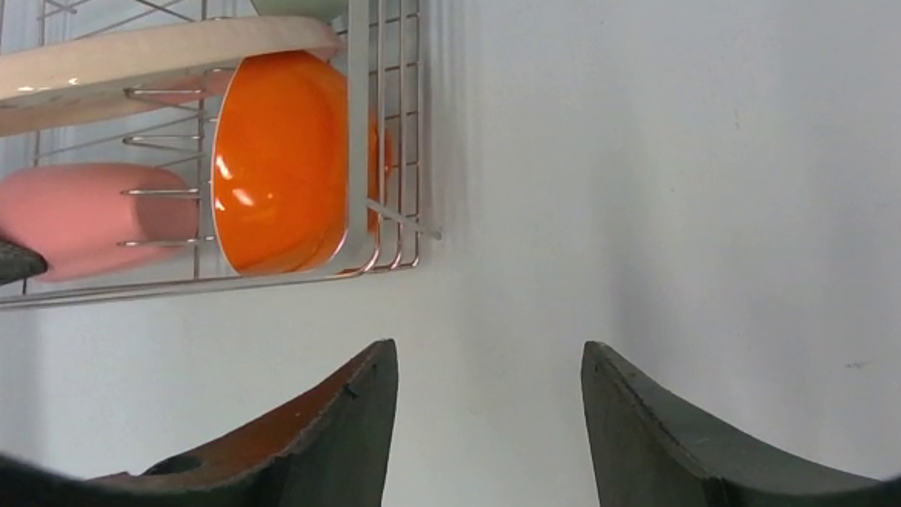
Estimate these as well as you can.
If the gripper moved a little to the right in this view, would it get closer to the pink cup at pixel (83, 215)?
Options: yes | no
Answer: no
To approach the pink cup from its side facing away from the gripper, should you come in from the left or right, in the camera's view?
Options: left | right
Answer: left
